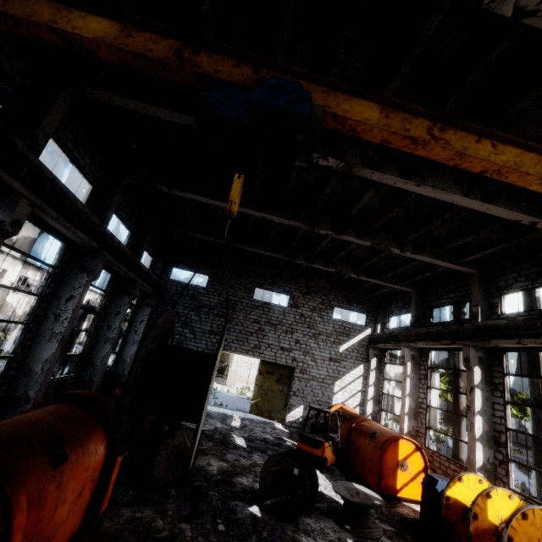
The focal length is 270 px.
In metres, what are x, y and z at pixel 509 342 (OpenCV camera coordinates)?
(9.14, 2.74, 10.39)

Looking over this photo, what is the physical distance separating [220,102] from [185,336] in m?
17.5

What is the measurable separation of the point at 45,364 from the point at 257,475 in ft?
27.8

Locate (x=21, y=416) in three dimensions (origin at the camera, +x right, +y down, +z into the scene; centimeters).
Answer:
(-459, 267, 499)

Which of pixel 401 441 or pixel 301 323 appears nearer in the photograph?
pixel 401 441

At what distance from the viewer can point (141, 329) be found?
1842 cm

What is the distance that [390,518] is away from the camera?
29.4 ft

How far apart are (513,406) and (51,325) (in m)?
64.5

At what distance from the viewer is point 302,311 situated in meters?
20.9

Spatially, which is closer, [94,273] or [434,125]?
[434,125]

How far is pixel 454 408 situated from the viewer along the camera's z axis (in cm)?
1433

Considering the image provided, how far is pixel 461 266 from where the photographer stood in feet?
43.0

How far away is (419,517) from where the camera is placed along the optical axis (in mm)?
8922

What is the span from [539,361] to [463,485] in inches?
266

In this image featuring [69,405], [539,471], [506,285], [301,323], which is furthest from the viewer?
[301,323]

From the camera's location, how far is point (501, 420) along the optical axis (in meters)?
10.9

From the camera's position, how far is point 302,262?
17.0 metres

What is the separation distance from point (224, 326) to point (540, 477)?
1439 cm

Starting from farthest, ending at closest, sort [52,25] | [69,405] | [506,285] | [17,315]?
[17,315]
[506,285]
[69,405]
[52,25]

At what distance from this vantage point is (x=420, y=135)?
4.84 metres

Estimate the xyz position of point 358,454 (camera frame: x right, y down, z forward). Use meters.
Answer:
(3.99, 8.35, 12.34)

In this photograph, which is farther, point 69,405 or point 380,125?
point 69,405

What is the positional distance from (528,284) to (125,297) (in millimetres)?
18906
